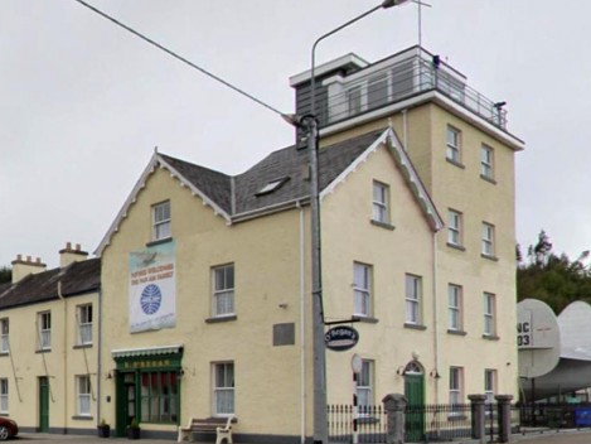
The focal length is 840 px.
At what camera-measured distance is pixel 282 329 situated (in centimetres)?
2325

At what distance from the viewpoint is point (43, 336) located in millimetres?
33622

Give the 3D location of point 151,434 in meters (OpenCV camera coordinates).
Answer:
(-4.72, 6.97, 27.27)

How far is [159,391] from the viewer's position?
89.5 feet

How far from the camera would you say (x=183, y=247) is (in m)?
26.9

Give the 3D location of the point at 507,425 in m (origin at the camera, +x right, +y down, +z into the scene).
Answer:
(6.23, 5.99, 24.56)

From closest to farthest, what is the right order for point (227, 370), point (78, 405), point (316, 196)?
point (316, 196) → point (227, 370) → point (78, 405)

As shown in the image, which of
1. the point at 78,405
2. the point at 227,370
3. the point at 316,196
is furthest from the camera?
the point at 78,405

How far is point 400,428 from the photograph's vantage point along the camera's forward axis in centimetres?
2106

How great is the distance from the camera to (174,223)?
2747cm

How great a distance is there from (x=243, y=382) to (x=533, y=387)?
623 inches

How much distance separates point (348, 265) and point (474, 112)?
9604 millimetres

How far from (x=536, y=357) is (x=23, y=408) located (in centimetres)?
2082

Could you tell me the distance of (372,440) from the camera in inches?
915

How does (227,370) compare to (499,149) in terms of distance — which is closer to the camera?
(227,370)

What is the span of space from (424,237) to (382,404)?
19.2 feet

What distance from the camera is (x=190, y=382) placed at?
2594 centimetres

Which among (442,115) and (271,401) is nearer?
(271,401)

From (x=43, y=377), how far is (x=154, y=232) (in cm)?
932

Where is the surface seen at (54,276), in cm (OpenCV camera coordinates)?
(-1050, 239, 3628)

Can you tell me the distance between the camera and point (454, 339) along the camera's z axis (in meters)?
27.6

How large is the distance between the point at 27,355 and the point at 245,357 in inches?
545

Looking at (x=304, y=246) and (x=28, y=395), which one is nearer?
(x=304, y=246)
